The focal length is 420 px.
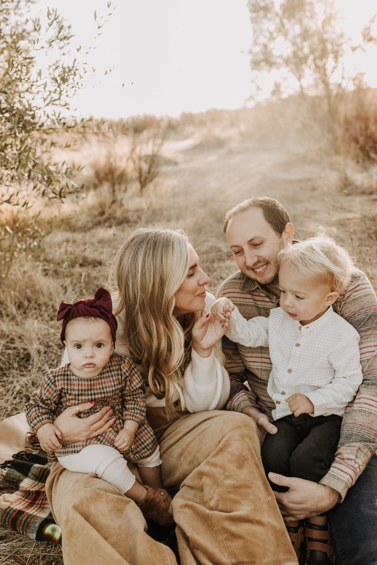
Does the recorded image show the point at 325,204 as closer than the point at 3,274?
No

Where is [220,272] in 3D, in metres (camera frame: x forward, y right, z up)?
(5.62, 0.43, 0.14)

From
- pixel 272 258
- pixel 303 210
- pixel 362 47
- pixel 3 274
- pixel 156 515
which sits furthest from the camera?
pixel 362 47

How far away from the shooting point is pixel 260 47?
16.1m

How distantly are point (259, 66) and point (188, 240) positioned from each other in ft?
54.2

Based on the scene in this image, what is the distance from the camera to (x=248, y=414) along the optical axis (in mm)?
2557

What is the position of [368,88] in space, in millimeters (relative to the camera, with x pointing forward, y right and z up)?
(9812, 4258, 4595)

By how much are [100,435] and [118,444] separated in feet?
0.35

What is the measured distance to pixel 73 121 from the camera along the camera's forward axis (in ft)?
12.1

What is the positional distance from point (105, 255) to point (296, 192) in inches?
184

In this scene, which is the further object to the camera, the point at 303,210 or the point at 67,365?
the point at 303,210

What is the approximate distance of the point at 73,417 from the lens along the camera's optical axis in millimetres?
2230

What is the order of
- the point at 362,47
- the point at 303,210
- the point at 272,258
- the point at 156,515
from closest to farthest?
1. the point at 156,515
2. the point at 272,258
3. the point at 303,210
4. the point at 362,47

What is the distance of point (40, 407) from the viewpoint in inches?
89.6

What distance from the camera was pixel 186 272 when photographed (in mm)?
2400

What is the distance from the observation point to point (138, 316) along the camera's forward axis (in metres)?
2.47

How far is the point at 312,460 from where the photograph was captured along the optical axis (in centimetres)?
212

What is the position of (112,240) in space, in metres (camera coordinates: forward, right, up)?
(6.80, -1.24, 0.69)

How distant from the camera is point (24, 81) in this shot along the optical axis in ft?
10.5

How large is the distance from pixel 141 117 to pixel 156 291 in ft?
49.1

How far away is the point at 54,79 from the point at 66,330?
207cm

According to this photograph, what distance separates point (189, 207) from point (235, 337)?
564 centimetres
